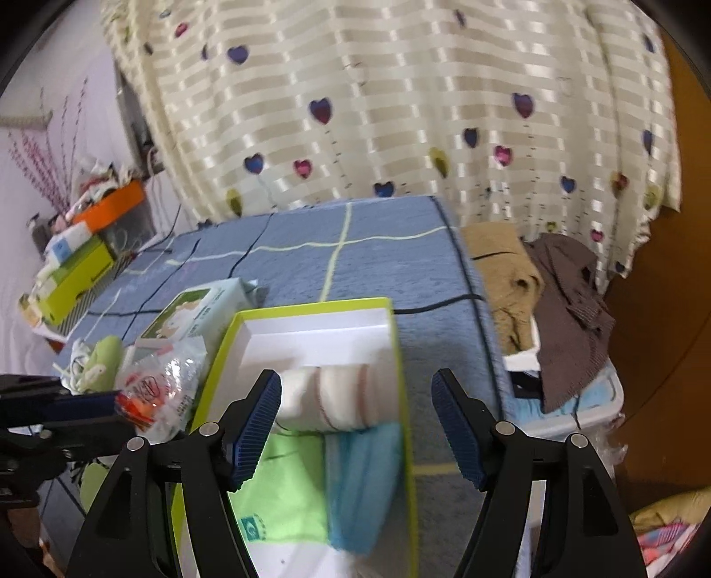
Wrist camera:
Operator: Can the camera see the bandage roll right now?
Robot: yes
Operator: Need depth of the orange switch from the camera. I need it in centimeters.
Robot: I can't tell, because I don't see any orange switch.
